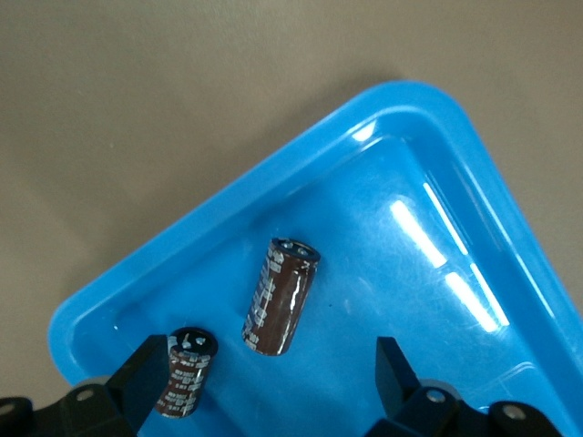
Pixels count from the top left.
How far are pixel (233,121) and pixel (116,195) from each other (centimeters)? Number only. 8.5
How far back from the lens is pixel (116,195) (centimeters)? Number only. 21.3
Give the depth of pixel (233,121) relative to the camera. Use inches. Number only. 7.8
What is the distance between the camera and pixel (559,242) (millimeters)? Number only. 204
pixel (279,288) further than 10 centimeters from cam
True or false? True.
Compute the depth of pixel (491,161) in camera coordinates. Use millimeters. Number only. 166
